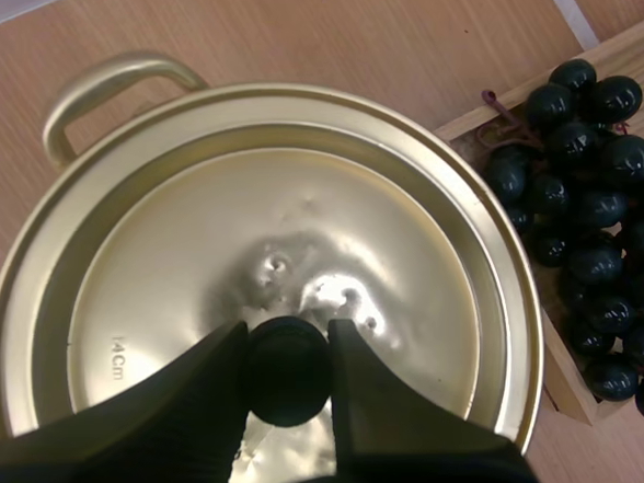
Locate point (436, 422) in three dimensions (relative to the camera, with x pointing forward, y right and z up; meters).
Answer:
(0.065, 0.018, -0.028)

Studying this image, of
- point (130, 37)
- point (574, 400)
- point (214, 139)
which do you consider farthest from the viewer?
point (130, 37)

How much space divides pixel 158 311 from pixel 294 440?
5.9 cm

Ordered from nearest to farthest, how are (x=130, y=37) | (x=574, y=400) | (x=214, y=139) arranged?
(x=214, y=139) < (x=574, y=400) < (x=130, y=37)

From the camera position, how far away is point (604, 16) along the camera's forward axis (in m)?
0.247

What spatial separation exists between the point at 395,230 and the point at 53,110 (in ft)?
0.355

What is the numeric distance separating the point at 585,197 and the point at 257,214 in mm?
140

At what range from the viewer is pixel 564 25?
24.3 centimetres

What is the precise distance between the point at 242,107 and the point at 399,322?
8.7 centimetres

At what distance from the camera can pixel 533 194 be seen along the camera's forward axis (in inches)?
7.33

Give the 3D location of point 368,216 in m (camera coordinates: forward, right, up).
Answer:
(0.145, 0.016, 0.009)

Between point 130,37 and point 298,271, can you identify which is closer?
point 298,271

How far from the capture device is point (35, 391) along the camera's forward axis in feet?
0.414

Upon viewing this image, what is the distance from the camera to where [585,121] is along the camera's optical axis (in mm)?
184

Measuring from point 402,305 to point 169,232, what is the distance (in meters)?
0.080

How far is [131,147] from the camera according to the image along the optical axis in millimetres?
132

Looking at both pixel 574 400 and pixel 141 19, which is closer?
pixel 574 400

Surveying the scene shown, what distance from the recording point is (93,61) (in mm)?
214

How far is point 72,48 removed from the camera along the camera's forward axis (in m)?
0.213

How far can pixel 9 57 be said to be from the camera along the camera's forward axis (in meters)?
0.209

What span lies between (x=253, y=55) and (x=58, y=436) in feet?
0.666

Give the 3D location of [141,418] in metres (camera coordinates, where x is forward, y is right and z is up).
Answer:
(0.070, -0.029, -0.029)

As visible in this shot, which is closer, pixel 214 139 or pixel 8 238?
pixel 214 139
